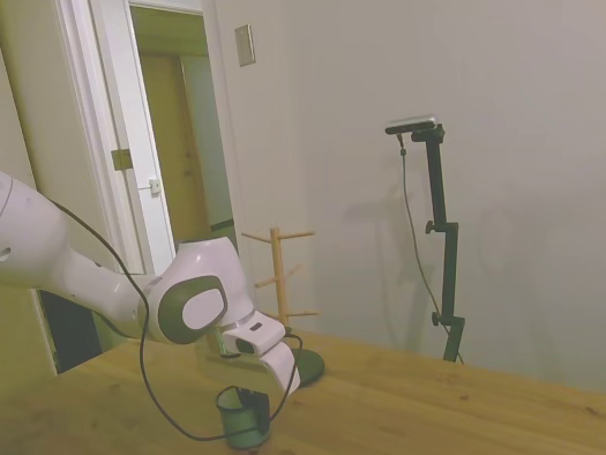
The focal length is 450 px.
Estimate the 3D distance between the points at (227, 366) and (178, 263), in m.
0.207
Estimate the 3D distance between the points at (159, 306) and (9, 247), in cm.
19.6
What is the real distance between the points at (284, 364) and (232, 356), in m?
0.087
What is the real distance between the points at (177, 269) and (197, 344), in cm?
19.6
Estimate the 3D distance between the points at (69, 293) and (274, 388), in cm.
31.9
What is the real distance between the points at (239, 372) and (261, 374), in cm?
5.0
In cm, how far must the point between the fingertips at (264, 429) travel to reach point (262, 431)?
1.3
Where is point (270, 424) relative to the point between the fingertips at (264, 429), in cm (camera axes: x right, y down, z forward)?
1.0, -0.9, -0.4
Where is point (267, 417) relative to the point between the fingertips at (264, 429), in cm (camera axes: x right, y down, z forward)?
0.4, -2.5, -1.4
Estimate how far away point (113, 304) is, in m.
0.648
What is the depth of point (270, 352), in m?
0.655
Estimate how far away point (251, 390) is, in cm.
72.9
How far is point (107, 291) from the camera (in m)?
0.643
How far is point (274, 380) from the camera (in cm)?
66.8
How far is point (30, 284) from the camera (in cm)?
47.9
